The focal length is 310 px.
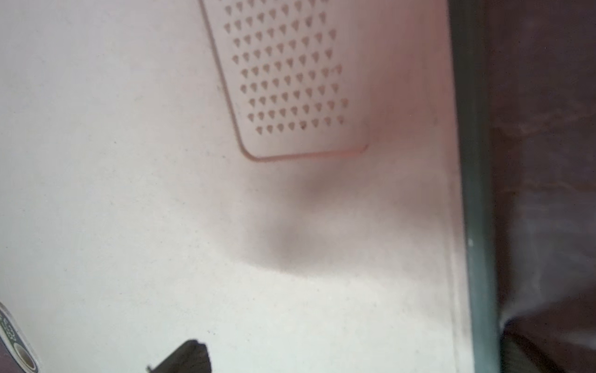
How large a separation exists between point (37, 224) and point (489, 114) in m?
0.227

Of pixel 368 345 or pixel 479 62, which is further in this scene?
pixel 368 345

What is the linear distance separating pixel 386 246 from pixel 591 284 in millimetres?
53

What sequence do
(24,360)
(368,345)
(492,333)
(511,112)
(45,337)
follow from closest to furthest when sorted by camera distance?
1. (511,112)
2. (492,333)
3. (368,345)
4. (45,337)
5. (24,360)

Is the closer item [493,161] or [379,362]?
[493,161]

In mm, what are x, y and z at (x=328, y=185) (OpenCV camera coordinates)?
(10, 0, 94)

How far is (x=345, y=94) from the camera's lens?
8.0 cm

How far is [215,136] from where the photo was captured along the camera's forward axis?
104 millimetres

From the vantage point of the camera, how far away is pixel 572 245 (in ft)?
0.219

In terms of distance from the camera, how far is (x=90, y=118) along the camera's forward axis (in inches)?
5.25

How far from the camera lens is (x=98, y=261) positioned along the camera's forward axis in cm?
17.6

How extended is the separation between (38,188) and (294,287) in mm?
145

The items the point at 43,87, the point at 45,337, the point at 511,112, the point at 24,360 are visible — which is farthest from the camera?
the point at 24,360

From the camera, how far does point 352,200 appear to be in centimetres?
9.3

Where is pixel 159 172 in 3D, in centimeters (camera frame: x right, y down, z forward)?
(-4.9, -0.5, 12.4)

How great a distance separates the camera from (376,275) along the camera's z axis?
9.9cm

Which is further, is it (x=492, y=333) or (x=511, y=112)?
(x=492, y=333)

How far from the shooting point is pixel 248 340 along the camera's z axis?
0.452 ft

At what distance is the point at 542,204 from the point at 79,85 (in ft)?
0.512

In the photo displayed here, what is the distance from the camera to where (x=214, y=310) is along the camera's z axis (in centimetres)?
14.1

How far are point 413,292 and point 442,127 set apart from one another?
0.162 feet

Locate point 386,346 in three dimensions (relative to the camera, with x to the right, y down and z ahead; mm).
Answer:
(31, 52, 106)

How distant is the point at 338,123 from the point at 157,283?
11.6cm
